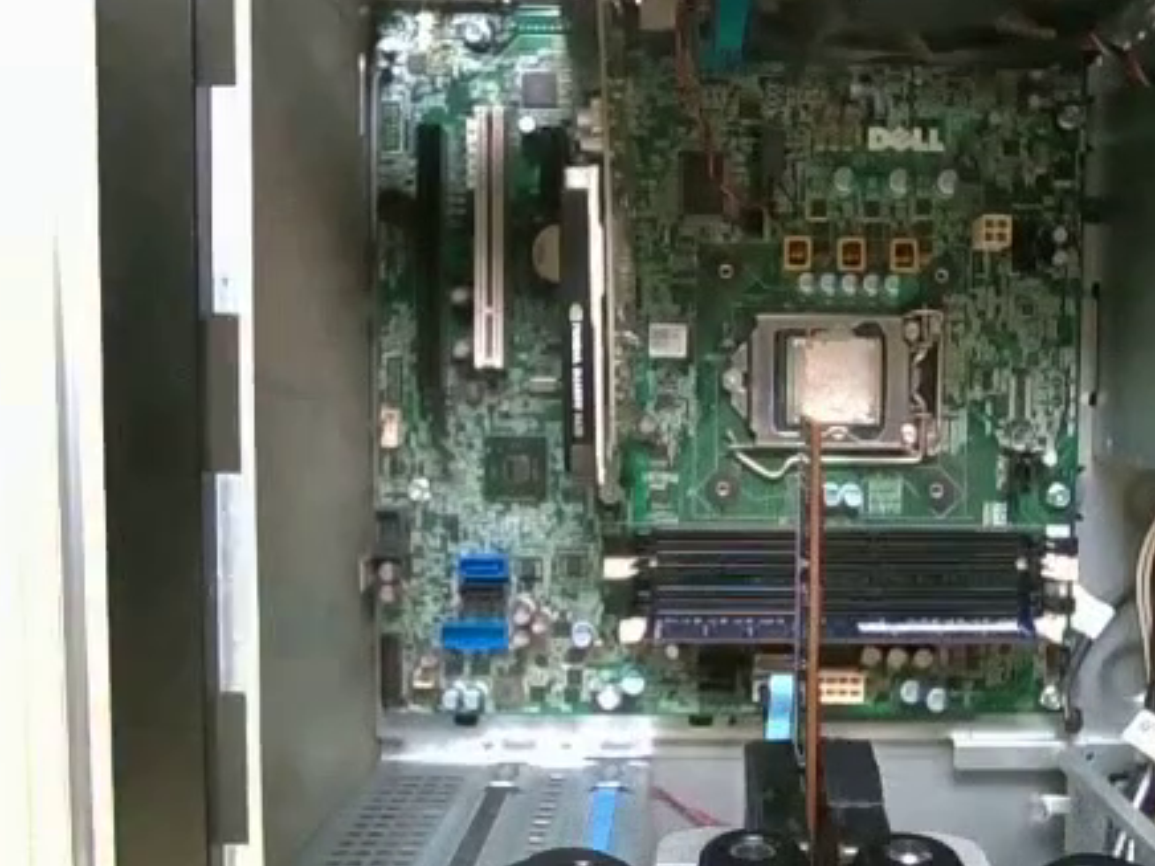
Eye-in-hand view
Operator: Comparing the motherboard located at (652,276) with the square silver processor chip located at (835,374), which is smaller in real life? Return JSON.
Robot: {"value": "square silver processor chip"}
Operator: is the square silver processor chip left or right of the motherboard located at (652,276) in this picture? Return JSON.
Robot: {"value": "right"}
